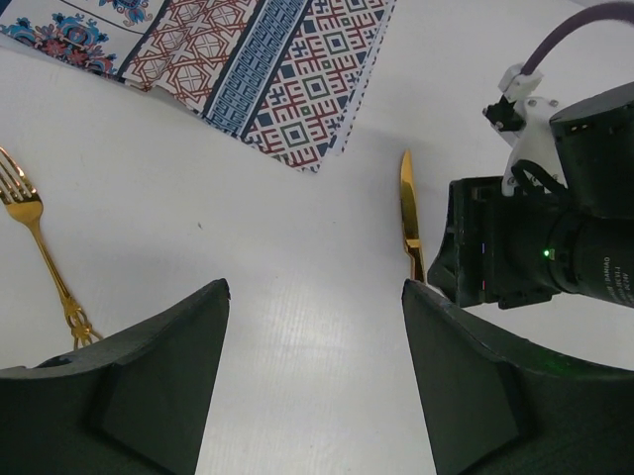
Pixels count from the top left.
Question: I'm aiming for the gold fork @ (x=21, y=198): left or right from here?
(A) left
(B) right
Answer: (A) left

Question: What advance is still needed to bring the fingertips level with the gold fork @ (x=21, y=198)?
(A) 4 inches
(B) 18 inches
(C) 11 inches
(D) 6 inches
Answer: (D) 6 inches

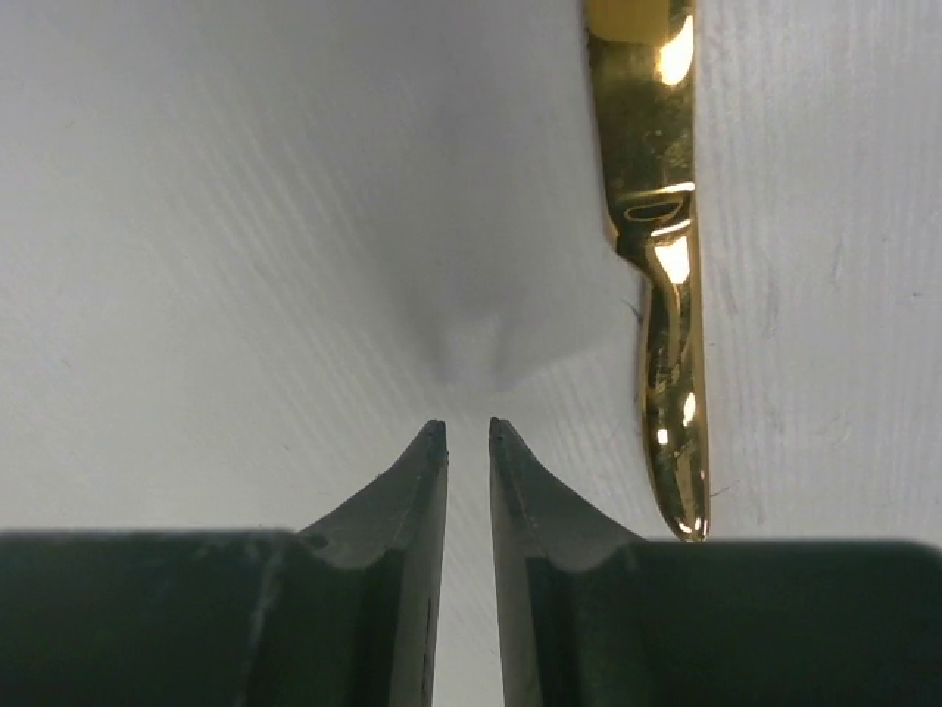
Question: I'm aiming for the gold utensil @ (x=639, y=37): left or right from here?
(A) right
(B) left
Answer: (A) right

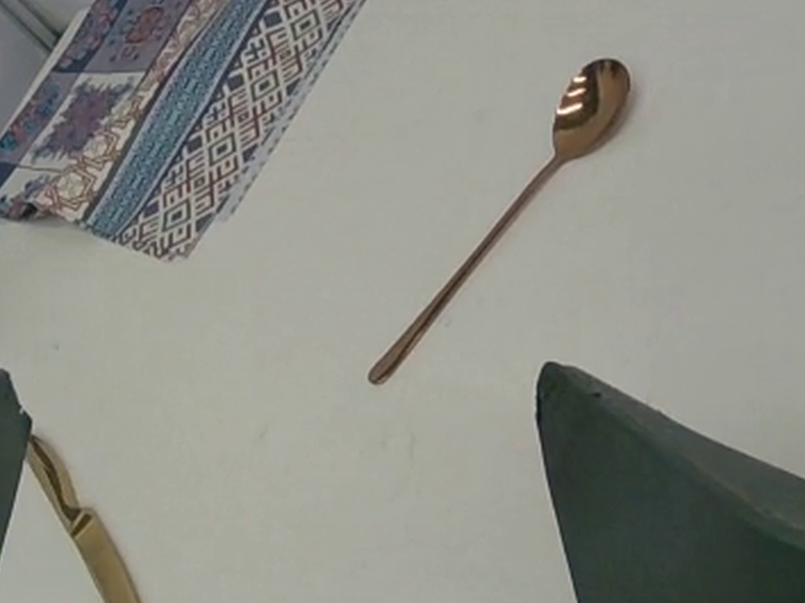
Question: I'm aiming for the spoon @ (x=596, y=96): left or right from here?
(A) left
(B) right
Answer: (B) right

